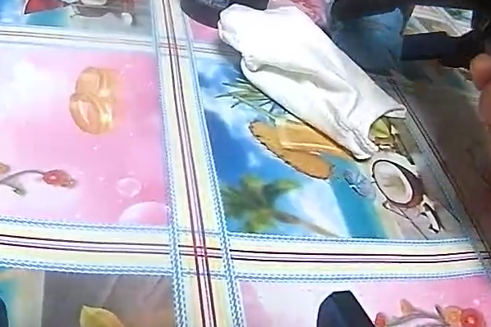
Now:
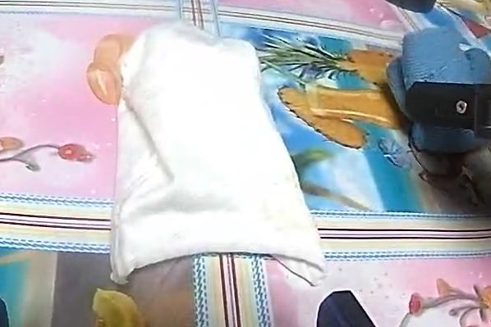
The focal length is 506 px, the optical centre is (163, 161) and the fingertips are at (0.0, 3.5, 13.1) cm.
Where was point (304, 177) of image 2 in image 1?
[274, 205]
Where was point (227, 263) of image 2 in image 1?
[204, 283]
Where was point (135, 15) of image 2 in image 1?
[114, 49]
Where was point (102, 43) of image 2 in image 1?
[83, 75]
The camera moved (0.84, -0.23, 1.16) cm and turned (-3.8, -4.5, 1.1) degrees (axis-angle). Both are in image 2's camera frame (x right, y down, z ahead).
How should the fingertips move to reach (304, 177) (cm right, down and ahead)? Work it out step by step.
Same point in image 1: (274, 205)
Lens distortion: too large to triangulate
Estimated depth ≈ 20.0 cm
Right of the camera = (x - centre x) · depth / focal length = (304 - 163) · 20.0 / 506 = 5.6 cm
Down from the camera = (y - centre y) · depth / focal length = (177 - 161) · 20.0 / 506 = 0.6 cm
From the fingertips = (right, down, depth) - fingertips = (5.6, 0.6, 20.0) - (0.0, 3.5, 13.1) = (5.6, -2.9, 6.9) cm
Between the fingers? no
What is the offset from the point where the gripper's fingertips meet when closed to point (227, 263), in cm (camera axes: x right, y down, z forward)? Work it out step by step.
Same point in image 1: (204, 283)
Lens distortion: small
Corrected for the turn = (204, 283) rotated by (3.8, 4.5, -1.1) degrees = (246, 248)
Disparity in x = 246 - 227 = 19 px
Pixels from centre = 246 - 163 = 83 px
Depth = (focal length · move right - pixels from centre · move ahead) / disparity = (506 · 0.84 - 83 · 1.16) / 19 = (425.04 - 96.28) / 19 = 328.76 / 19 = 17.3 cm
Right of the camera = (x - centre x) · depth / focal length = (227 - 163) · 17.3 / 506 = 2.2 cm
Down from the camera = (y - centre y) · depth / focal length = (263 - 161) · 17.3 / 506 = 3.5 cm
From the fingertips = (right, down, depth) - fingertips = (2.2, 3.5, 17.3) - (0.0, 3.5, 13.1) = (2.2, 0.0, 4.2) cm
Between the fingers? no
